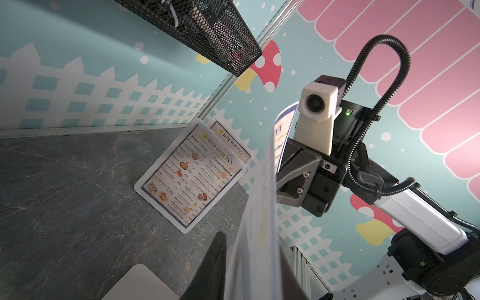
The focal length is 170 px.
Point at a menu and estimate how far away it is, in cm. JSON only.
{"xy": [192, 176], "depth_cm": 39.9}
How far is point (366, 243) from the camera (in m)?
0.680
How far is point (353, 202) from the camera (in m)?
0.678
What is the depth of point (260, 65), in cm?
73.2
